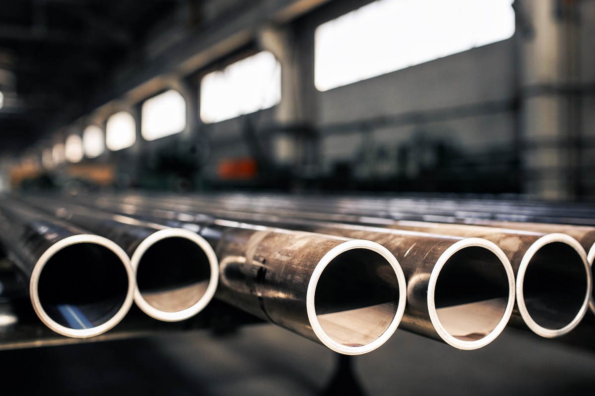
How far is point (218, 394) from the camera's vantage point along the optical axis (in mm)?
1800

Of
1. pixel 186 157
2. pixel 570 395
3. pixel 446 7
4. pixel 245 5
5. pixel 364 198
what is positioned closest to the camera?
pixel 570 395

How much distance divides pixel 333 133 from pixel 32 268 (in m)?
8.71

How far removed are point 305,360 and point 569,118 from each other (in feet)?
17.0

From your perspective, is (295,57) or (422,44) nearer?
(422,44)

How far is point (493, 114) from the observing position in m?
6.64

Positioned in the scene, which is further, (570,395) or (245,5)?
(245,5)

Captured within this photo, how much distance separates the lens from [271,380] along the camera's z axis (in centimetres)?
193

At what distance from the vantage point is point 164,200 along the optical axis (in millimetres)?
3002

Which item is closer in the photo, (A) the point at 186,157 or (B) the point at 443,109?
(A) the point at 186,157

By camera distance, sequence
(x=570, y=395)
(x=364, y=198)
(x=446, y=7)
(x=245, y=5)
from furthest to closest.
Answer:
1. (x=245, y=5)
2. (x=446, y=7)
3. (x=364, y=198)
4. (x=570, y=395)

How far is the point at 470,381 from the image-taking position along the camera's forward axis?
1853mm

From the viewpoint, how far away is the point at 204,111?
13.0m

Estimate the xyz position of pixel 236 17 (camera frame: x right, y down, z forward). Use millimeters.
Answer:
(-1185, -3531, 9758)

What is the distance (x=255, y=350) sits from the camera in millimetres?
2293

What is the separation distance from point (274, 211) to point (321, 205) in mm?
519

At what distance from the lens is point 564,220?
4.19 feet

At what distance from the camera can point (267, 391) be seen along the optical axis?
1835 millimetres

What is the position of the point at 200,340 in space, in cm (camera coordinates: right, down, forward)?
(-48, 70, 245)

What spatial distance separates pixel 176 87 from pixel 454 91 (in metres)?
8.22

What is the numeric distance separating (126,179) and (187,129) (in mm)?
4819

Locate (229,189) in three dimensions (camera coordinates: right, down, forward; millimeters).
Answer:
(-1114, -146, 8172)

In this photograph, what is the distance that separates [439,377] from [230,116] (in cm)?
1075
